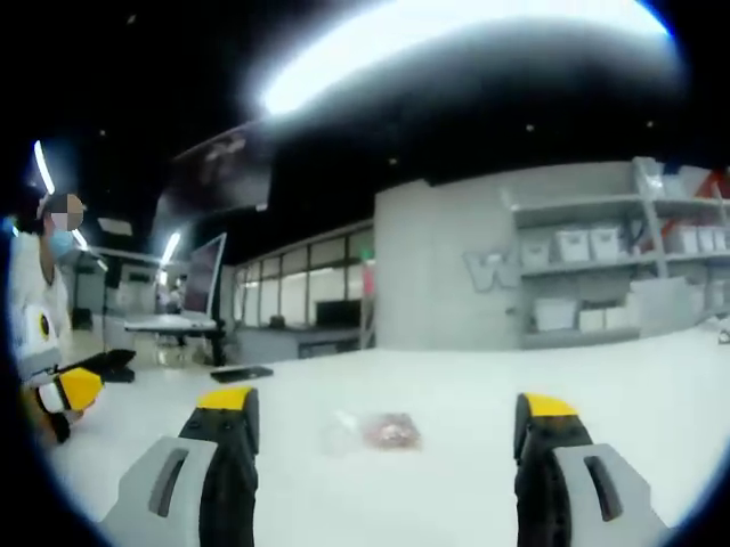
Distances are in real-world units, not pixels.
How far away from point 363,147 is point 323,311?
8.584ft

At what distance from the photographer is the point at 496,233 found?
8.213 feet

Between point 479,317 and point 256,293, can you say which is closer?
point 479,317

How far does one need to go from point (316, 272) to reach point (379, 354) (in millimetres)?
3683

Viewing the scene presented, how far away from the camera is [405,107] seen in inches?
70.19

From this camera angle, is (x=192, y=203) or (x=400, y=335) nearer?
(x=192, y=203)

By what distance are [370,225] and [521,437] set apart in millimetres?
4095

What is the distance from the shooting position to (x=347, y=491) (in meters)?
0.155

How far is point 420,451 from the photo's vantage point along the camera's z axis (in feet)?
0.755

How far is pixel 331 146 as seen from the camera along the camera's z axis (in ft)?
7.720

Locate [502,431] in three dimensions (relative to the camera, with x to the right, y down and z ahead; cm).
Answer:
(16.2, 19.7, 25.0)

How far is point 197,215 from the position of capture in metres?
0.565

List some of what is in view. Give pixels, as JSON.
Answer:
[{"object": "bag", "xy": [376, 431]}]

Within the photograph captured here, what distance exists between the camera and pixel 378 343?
2.880m

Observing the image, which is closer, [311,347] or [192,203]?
[192,203]

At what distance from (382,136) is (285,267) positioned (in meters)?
3.460

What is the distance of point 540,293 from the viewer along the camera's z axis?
2.145 metres

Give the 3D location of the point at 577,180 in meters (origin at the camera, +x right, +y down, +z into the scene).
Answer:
(2.323, -1.224, 1.961)
